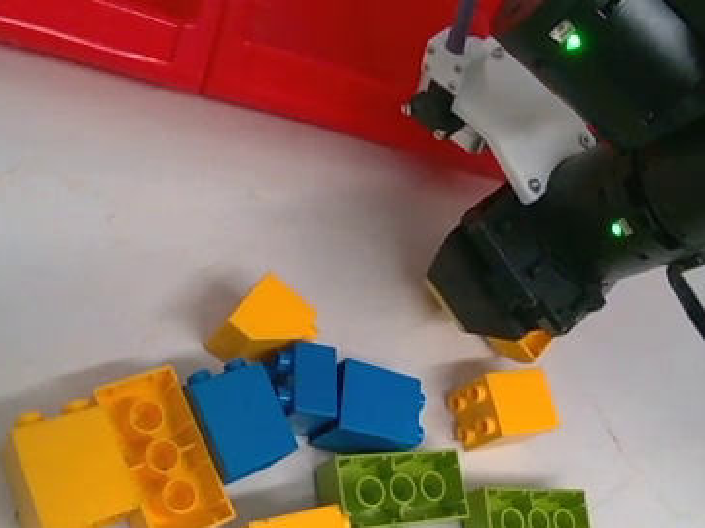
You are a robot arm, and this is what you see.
Guess how far the point at <273, 390> is from the lens.
[A] 11.9 inches
[B] 38.0 inches
[C] 21.3 inches
[D] 6.7 inches
Answer: A
Guess how far the point at <466, 265> is from the lens.
[A] 21.6 inches
[B] 13.8 inches
Answer: B
Guess how far the point at <265, 460> is from the lens.
[A] 20.3 inches
[B] 6.3 inches
[C] 11.3 inches
[D] 36.5 inches
Answer: C
Guess how far the point at <182, 76> is from the lens.
[A] 8.1 inches
[B] 14.2 inches
[C] 4.6 inches
[D] 24.9 inches
Answer: B
Guess how far the point at <587, 297> is from the lens.
[A] 12.8 inches
[B] 8.9 inches
[C] 6.2 inches
[D] 18.4 inches
Answer: A
